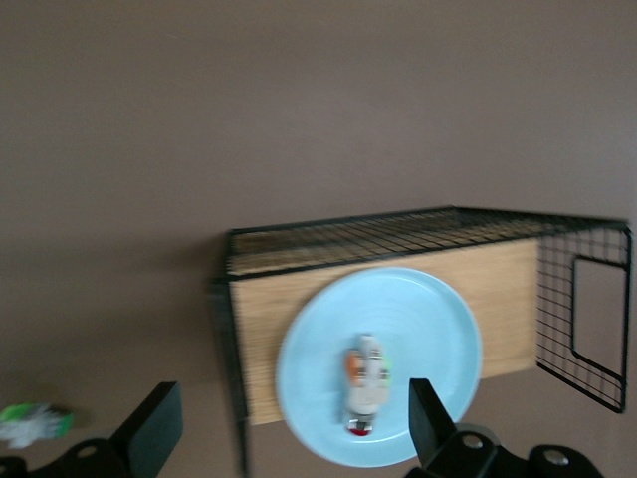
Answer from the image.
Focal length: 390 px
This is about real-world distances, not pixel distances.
1. Compute the norm of the vector from the point at [257, 289] to the point at [201, 235].
17.4 cm.
2. Would the point at [257, 289] be farther from the viewpoint than the point at [148, 452]? Yes or no?
Yes.
3. What's the camera depth reading for the point at [114, 212]?
43.5 cm.
